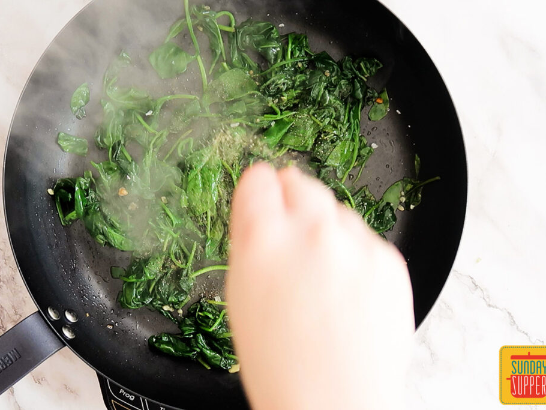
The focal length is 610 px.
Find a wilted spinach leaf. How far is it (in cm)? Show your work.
Location: (170, 60)
Endpoints: (149, 60), (194, 57)
Apparent size = √((194 − 149)² + (60 − 57)²) = 45 px
Actual size ≈ 2.9 cm
Depth = focal length × actual size ÷ apparent size = 610 × 2.9 ÷ 45 = 39.3 cm
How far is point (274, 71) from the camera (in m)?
0.396
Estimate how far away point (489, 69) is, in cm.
41.0
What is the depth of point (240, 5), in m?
0.407
